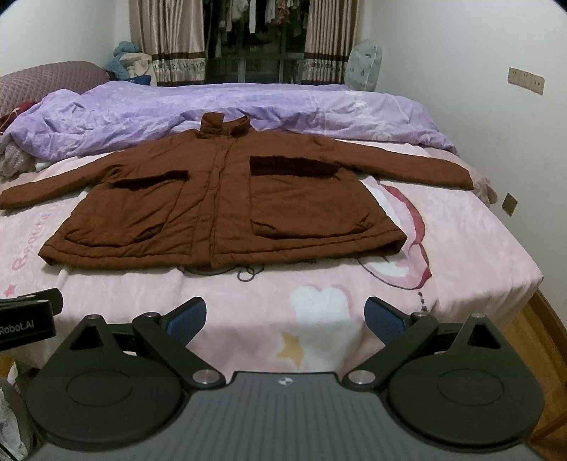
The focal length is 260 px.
### How far is the wall at (496,123) from me, looking through this camera?
1: 99.9 centimeters
2: 215.8 centimeters
1: 99.9 centimeters

### Who's closer to the camera, the spot at (457,310) or the spot at (453,106)?
1: the spot at (453,106)
2: the spot at (457,310)
2: the spot at (457,310)

### Okay, how far behind the spot at (68,195) does the spot at (308,143) sit?
1: 20.3 centimeters
2: 42.1 centimeters
3: 180.7 centimeters
4: 87.2 centimeters
1: 20.3 centimeters

### Tell me which of the spot at (384,249) and the spot at (391,291) is more distant from the lens.
1: the spot at (391,291)
2: the spot at (384,249)
2: the spot at (384,249)

### Depth reading at the spot at (472,97)?
1: 112.8 centimeters
2: 247.7 centimeters
1: 112.8 centimeters

### Could you work out the distance between the wall at (496,123) and the spot at (68,195)?
1: 378.6 centimeters
2: 184.1 centimeters
2: 184.1 centimeters

